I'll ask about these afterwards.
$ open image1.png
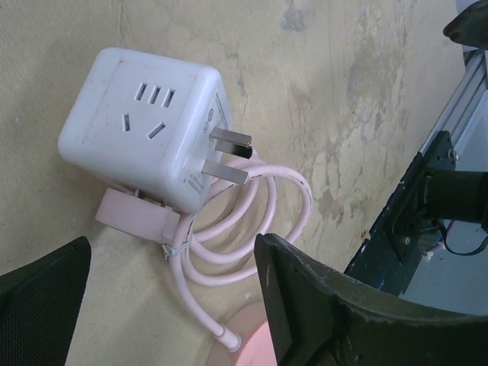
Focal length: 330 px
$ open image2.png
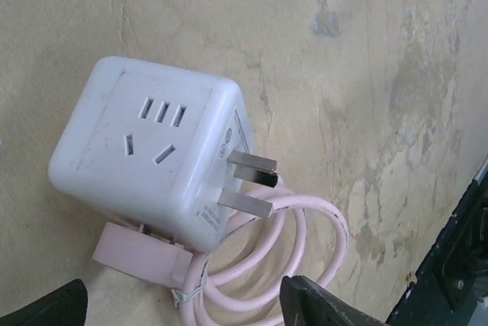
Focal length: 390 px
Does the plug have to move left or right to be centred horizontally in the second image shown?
right

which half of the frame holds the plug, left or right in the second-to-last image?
left

